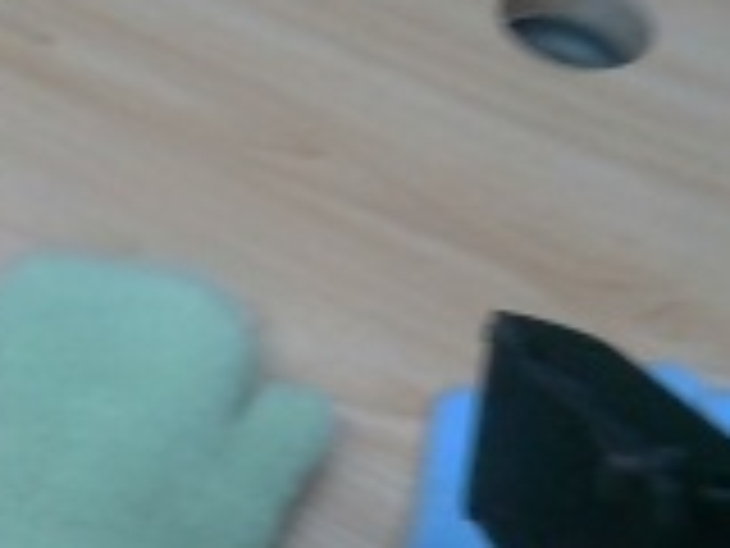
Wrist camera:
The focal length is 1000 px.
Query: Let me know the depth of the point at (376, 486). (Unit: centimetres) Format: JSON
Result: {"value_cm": 23.7}
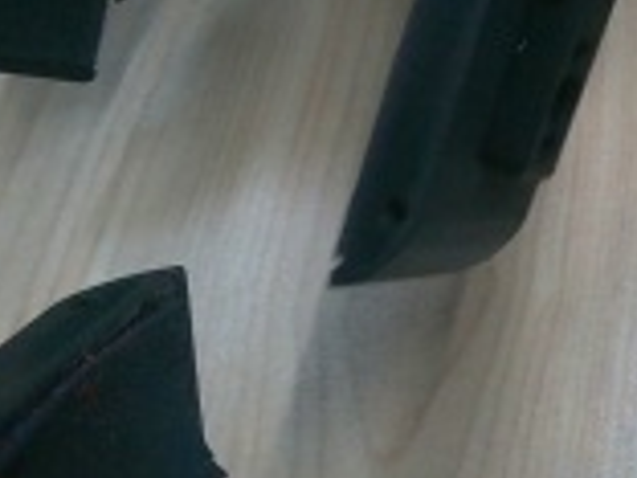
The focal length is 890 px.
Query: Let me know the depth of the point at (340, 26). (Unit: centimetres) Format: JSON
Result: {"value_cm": 17.5}
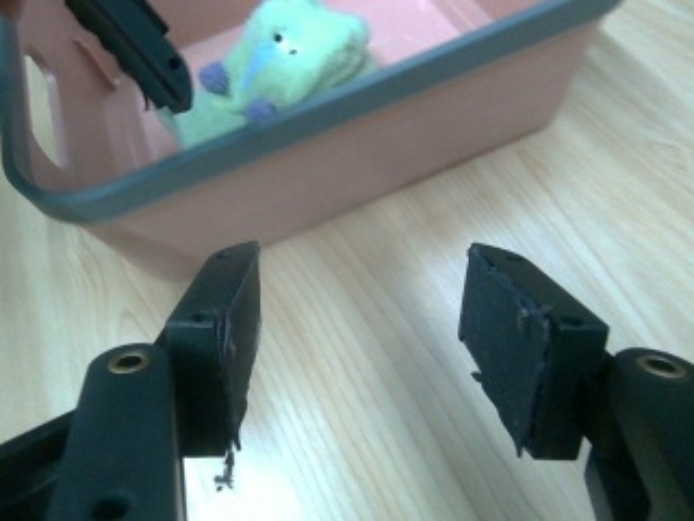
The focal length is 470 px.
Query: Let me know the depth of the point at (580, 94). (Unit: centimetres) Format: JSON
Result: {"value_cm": 26.7}
